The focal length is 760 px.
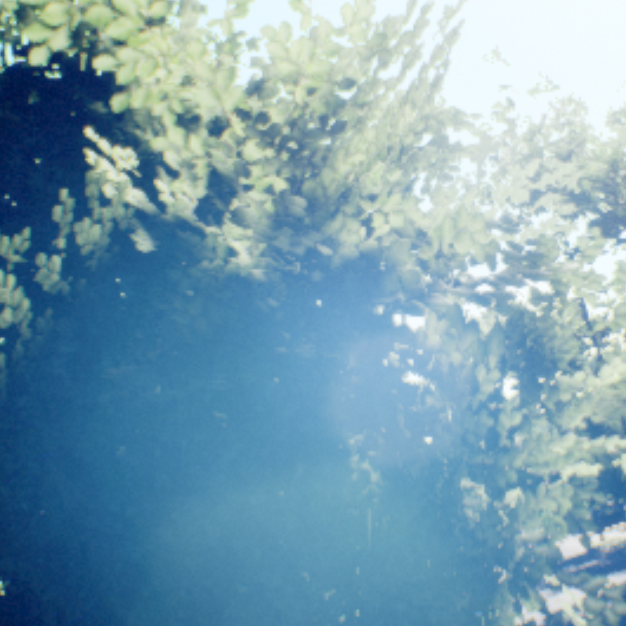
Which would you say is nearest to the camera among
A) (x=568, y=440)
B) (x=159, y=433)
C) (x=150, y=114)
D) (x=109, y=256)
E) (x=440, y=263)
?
(x=109, y=256)

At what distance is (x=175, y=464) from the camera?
2.53 meters

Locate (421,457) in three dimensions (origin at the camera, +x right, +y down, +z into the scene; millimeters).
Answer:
(427, 530, 2855)

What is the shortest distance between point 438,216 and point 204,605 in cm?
193

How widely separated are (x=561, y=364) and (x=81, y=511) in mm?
1766

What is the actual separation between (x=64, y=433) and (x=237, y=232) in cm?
76

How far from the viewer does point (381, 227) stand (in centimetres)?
266

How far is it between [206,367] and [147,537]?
22.1 inches

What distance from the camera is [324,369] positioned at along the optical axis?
2475 mm

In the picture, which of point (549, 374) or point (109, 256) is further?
point (549, 374)

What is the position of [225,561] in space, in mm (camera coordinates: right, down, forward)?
(-242, 761, 2529)

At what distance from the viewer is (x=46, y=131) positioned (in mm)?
3856

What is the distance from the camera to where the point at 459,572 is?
8.90ft

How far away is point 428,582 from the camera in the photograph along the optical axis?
2.72 m

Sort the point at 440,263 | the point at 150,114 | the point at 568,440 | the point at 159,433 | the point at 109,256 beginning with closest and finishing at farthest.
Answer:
the point at 109,256
the point at 159,433
the point at 568,440
the point at 440,263
the point at 150,114

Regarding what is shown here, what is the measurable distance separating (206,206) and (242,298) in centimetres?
151

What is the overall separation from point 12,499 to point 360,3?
2.69 meters

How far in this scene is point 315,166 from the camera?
3665 mm

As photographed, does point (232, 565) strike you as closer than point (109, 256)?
No

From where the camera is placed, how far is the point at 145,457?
248 cm

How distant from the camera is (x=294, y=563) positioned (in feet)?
9.25

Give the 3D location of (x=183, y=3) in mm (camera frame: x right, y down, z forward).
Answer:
(-654, -1648, 4071)

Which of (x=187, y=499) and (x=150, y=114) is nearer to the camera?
(x=187, y=499)
